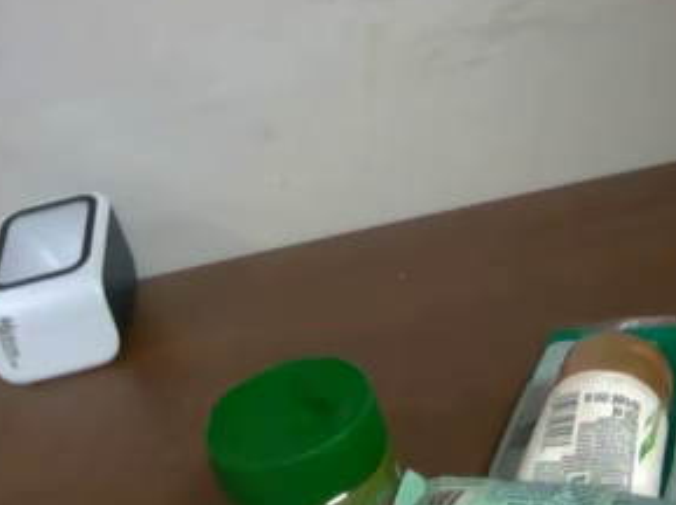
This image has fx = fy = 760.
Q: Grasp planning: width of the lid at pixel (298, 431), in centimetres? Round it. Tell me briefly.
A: To fit around the lid at pixel (298, 431), the fingers should spread 6 centimetres.
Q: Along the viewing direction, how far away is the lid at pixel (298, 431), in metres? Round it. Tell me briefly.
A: From the viewpoint of this photo, the lid at pixel (298, 431) is 0.27 metres away.
